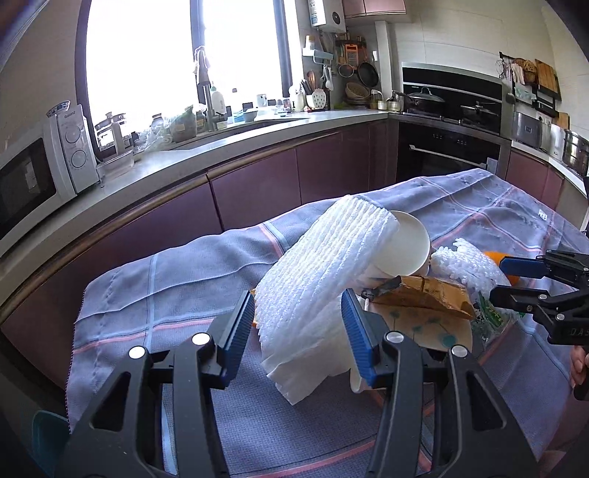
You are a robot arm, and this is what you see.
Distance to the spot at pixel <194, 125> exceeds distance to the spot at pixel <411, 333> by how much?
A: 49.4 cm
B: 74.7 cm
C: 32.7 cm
B
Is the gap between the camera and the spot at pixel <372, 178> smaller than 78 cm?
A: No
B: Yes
A
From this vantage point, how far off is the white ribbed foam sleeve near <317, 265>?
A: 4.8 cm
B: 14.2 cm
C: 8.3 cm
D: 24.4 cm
B
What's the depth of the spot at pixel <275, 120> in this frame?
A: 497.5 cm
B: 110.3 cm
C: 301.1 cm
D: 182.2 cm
B
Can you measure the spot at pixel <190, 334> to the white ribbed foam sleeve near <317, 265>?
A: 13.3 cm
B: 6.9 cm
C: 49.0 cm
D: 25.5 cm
A
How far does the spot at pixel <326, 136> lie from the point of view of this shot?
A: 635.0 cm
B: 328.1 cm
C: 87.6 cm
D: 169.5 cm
C
